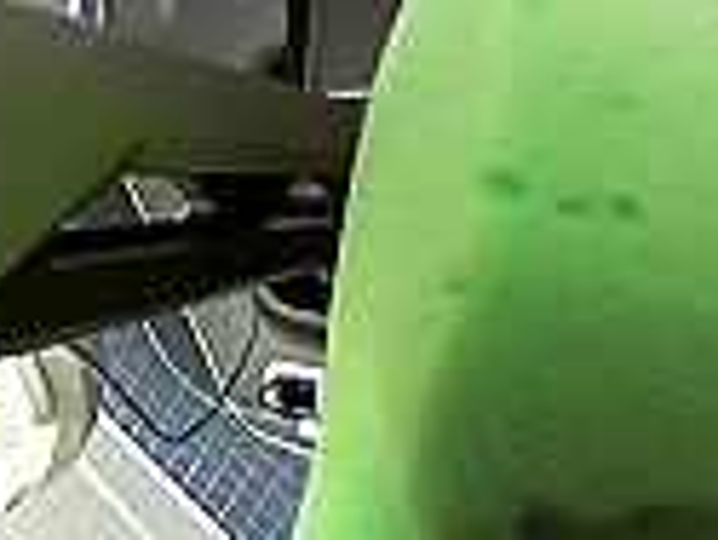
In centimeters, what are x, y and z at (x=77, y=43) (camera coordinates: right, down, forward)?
(-5.9, -4.8, 10.8)

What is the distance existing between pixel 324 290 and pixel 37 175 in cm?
31.0

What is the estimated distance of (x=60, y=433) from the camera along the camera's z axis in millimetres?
492

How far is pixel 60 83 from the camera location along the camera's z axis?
0.344 ft

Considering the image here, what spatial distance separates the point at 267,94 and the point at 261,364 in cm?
32.1

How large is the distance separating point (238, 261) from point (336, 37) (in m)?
0.332

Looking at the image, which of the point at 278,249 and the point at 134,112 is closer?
the point at 134,112

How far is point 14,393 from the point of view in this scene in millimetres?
484

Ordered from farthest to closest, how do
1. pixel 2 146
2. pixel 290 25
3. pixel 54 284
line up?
pixel 290 25 > pixel 54 284 > pixel 2 146

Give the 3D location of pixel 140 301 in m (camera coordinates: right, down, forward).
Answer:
(-0.058, 0.008, 0.137)

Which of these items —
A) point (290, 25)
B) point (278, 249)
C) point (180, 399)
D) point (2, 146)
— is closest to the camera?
point (2, 146)

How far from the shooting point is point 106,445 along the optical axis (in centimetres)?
101.8

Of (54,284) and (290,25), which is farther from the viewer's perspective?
(290,25)

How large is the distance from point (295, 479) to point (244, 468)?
0.366ft

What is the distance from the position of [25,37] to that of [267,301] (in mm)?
329

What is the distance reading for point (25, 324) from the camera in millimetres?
111

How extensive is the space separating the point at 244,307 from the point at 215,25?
10.16 inches

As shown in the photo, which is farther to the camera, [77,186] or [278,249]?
[278,249]

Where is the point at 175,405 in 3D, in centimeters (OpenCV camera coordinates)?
(-33.5, 24.8, 93.1)

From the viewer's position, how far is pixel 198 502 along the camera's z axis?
1004 millimetres

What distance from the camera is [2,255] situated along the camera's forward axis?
0.323 ft

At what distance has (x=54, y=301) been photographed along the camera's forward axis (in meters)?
0.119

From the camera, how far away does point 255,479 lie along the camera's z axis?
919 millimetres
